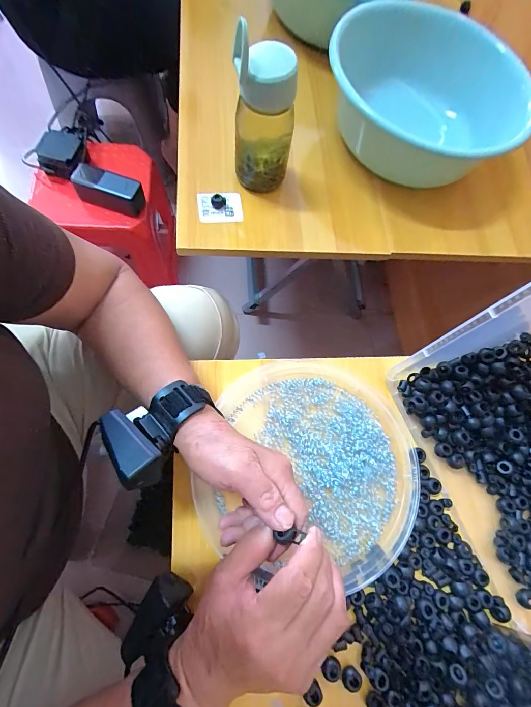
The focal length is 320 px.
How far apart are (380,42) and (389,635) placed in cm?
81.4

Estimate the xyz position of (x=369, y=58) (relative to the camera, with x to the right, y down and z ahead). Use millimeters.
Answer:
(180, -498, 590)

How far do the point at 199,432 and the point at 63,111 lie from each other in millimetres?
933

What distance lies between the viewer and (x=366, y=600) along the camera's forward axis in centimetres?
28.5

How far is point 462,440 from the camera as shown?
0.340 m

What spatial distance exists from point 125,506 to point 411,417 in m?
0.652

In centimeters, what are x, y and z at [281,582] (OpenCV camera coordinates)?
(1.1, 14.9, 19.1)

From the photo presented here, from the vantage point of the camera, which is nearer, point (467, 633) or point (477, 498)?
point (467, 633)

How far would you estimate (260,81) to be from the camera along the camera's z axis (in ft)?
1.158

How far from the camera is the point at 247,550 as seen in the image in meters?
0.219

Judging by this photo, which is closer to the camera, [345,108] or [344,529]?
[344,529]

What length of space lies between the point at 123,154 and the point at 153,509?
787 millimetres

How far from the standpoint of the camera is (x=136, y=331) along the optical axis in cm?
30.8

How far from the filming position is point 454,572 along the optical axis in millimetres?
298

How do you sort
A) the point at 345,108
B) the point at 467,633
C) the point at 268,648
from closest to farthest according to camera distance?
1. the point at 268,648
2. the point at 467,633
3. the point at 345,108

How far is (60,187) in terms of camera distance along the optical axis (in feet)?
2.303

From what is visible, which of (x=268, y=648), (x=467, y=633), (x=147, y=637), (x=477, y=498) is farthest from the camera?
(x=477, y=498)

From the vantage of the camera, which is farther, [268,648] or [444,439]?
[444,439]

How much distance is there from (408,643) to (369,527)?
10.0 cm

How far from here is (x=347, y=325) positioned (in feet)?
3.351

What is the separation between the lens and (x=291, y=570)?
7.64 inches

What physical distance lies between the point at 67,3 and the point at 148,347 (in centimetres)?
74.6

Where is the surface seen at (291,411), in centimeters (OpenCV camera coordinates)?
(3.0, 6.9, 35.2)
